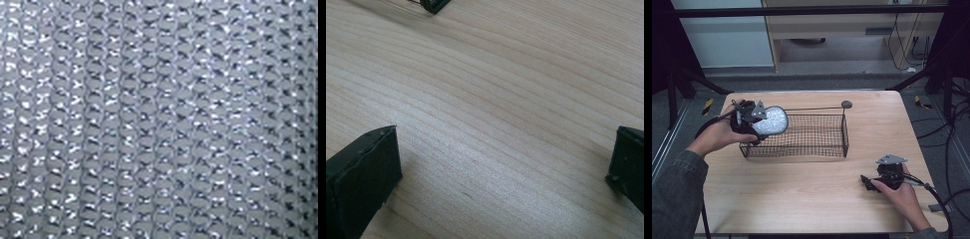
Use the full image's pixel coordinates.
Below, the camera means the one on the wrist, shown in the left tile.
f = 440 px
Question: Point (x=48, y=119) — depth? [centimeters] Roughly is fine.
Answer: 8 cm

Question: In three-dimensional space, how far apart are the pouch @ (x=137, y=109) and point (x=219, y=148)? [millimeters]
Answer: 16 mm

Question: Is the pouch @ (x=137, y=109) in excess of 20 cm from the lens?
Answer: No

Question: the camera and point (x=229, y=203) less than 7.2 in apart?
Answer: Yes

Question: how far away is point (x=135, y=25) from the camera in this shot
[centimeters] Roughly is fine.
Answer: 8 cm

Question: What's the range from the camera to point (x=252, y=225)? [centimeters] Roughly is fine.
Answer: 8 cm

